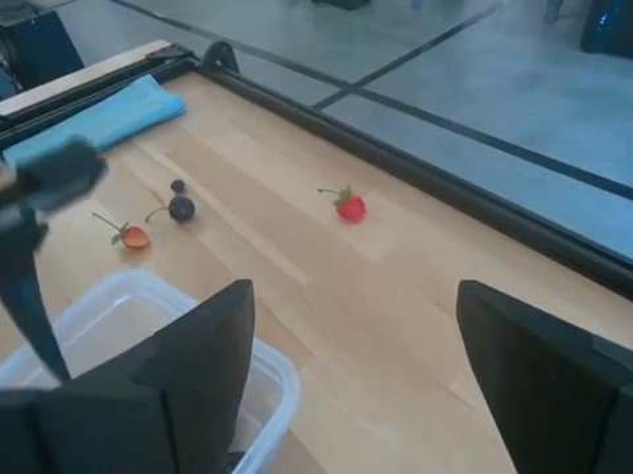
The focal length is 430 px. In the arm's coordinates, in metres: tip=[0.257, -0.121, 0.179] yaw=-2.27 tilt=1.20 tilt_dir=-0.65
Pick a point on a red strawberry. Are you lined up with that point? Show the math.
Red strawberry: at (351, 206)
Spot straight below the gripper: below the image
Offset right in the image ≈ 0.001 m
Offset up in the image ≈ 0.267 m
Image right, in the arm's axes = (cos(yaw), sin(yaw)) = (cos(-2.27), sin(-2.27)) = (-0.644, -0.765)
Image up, in the arm's axes = (-sin(yaw), cos(yaw)) = (0.765, -0.644)
Move = offset right · image right + offset up · image up = 0.001 · (-0.644, -0.765) + 0.267 · (0.765, -0.644) = (0.204, -0.173) m
New position = tip + move = (0.257, -0.121) + (0.204, -0.173) = (0.461, -0.294) m
Length of the move = √(0.204² + (-0.173)²) = 0.267 m
Lined up (within 0.02 m)? 0.267 ≥ 0.02, so no
